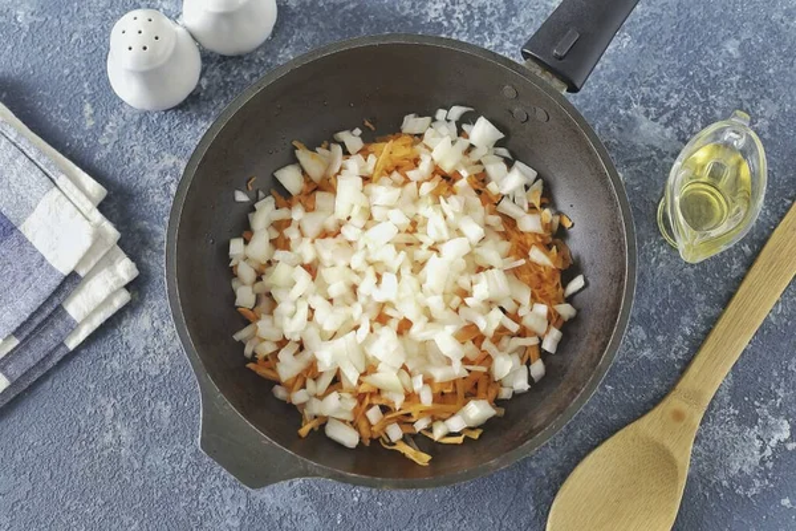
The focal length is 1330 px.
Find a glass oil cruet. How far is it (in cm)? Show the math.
Pixel: (714, 189)
Endpoints: (683, 259), (747, 114)
Apparent size = √((747 - 683)² + (259 - 114)²) = 158 px
Physical size ≈ 9.0 cm
Distance = focal length × physical size / apparent size = 1330 × 9.0 / 158 = 75.8 cm
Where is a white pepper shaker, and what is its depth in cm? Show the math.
Pixel: (151, 60)
Endpoints: (129, 12), (173, 105)
Apparent size = √((173 - 129)² + (105 - 12)²) = 103 px
Physical size ≈ 5.8 cm
Distance = focal length × physical size / apparent size = 1330 × 5.8 / 103 = 74.9 cm
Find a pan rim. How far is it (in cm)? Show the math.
Pixel: (463, 49)
Endpoints: (185, 169), (618, 348)
Apparent size = √((618 - 185)² + (348 - 169)²) = 469 px
Physical size ≈ 24.5 cm
Distance = focal length × physical size / apparent size = 1330 × 24.5 / 469 = 69.5 cm
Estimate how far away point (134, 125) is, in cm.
78.6
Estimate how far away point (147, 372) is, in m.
0.770
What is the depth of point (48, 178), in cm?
76.9
